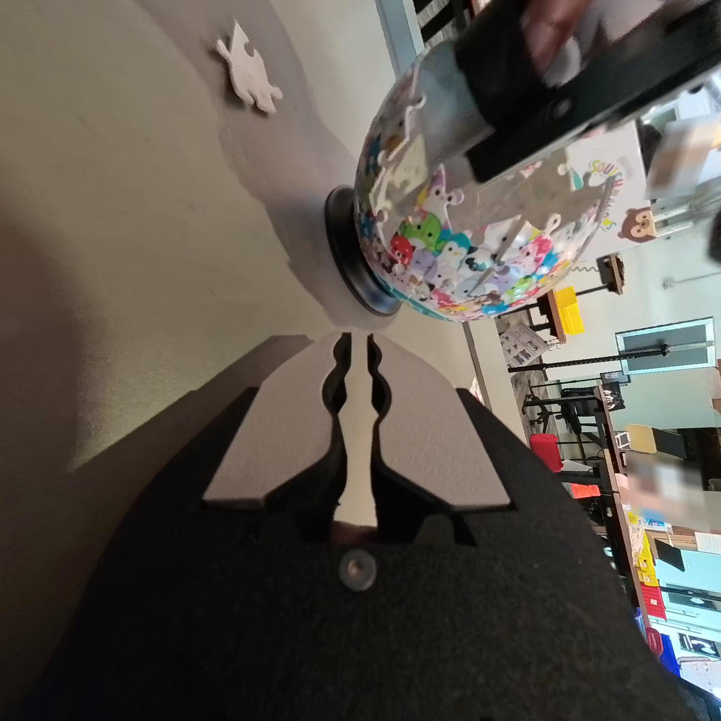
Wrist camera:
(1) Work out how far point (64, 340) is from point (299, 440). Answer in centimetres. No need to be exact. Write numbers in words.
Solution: Seven centimetres.
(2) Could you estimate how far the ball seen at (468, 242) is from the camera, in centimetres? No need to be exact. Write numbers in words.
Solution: Thirteen centimetres.
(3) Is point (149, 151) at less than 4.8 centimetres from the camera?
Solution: No.
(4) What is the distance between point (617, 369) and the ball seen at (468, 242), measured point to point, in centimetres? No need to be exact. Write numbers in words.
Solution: Six hundred one centimetres.
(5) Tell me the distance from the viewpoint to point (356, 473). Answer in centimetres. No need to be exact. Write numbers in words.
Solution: Sixteen centimetres.
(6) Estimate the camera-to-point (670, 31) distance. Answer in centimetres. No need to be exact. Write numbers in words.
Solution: Nine centimetres.
